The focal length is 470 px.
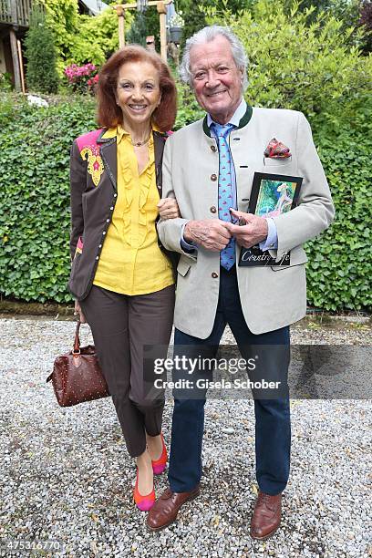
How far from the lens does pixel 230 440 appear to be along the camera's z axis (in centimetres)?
294

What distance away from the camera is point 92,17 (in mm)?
18062

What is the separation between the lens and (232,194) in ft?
6.48

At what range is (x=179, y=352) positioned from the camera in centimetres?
218

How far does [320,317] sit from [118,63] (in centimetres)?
366

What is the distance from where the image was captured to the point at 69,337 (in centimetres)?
475

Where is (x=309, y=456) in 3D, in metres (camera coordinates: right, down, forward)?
(0.74, 1.06, 2.81)

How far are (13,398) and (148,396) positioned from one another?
1.74m

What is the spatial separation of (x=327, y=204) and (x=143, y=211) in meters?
0.81

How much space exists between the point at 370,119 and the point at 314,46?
0.93m

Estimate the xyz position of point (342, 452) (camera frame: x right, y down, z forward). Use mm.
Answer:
(948, 1053, 2844)

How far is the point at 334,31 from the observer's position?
495 centimetres

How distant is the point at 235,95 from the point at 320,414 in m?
2.31

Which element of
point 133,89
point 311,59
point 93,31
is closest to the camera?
point 133,89

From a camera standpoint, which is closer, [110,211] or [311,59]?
[110,211]

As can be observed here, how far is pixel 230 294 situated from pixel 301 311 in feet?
1.08

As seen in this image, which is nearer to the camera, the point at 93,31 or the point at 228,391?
the point at 228,391

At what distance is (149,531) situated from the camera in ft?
7.41

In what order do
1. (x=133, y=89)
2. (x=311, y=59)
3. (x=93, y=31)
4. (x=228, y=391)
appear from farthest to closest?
(x=93, y=31) > (x=311, y=59) > (x=228, y=391) > (x=133, y=89)

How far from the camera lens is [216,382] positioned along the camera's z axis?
3.88m

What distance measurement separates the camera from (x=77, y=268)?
2.26 metres

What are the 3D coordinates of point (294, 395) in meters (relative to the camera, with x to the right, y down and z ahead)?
(0.82, 0.88, 3.57)

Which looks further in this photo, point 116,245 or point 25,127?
point 25,127
